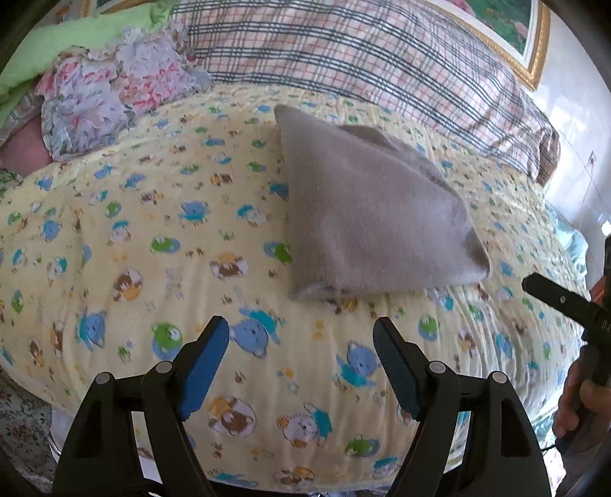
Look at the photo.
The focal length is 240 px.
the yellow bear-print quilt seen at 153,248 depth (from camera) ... 19 centimeters.
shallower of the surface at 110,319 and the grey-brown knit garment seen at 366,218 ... The surface at 110,319.
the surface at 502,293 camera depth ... 24 centimeters.
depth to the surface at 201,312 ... 16 centimeters.
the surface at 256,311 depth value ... 17 centimeters.
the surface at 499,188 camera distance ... 46 centimeters.
